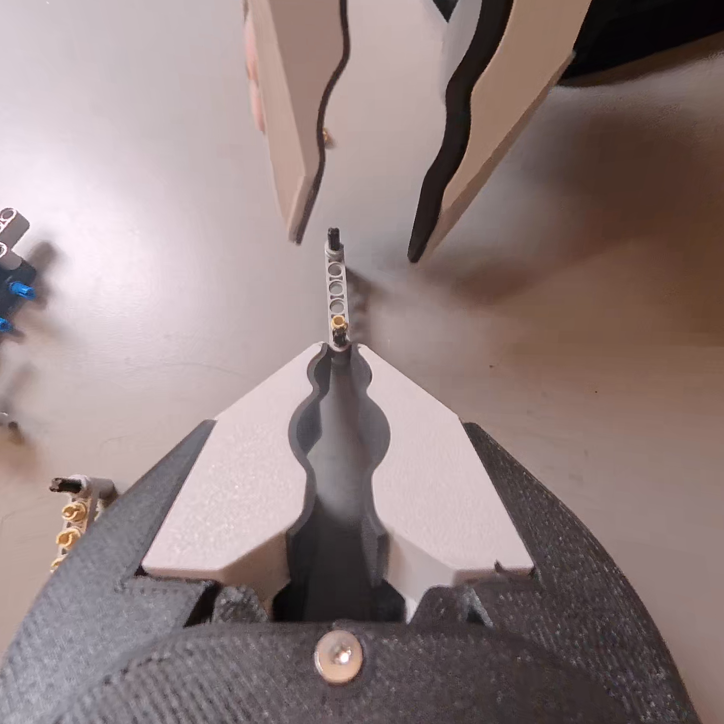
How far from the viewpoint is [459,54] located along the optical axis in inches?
5.07

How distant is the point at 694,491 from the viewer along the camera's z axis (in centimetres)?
14.4

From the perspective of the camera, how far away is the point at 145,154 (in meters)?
0.19

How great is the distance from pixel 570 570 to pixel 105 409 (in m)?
0.16

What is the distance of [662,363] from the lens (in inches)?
6.33

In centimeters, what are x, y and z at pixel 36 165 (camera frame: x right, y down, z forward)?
(-15.5, -9.1, 18.6)

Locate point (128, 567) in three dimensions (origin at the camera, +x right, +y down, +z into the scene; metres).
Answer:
(-0.038, 0.034, 0.060)

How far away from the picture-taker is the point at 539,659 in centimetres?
4.9

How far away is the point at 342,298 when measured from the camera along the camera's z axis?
0.15m

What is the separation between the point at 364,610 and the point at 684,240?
19.9cm

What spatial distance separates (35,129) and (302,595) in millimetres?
247

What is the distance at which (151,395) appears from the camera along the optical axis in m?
0.15

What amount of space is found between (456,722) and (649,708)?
0.084 ft

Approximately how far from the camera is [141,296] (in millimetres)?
164

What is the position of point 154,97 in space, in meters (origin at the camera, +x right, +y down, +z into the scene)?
(-0.105, -0.131, 0.203)

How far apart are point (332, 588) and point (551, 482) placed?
8.6 centimetres

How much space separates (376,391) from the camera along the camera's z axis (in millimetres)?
107
